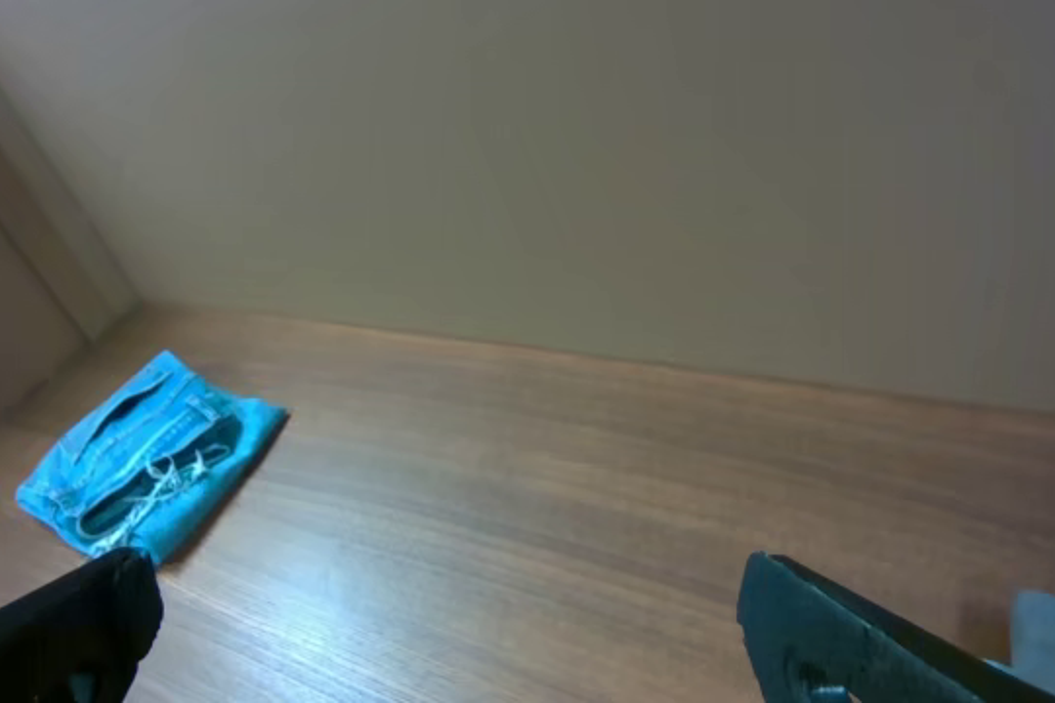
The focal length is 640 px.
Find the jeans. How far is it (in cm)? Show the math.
Position in the image: (135, 475)
Edges: (75, 545), (212, 387)
Size in pixels = sqrt((212 - 75)**2 + (545 - 387)**2) = 209 px
Actual size ~ 20.4 cm
Depth = focal length * actual size / size in pixels = 640 * 20.4 / 209 = 62.5 cm
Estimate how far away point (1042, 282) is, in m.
0.428
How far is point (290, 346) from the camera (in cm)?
83.4
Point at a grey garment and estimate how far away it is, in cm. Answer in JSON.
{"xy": [1048, 616], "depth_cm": 36.8}
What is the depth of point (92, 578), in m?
0.080
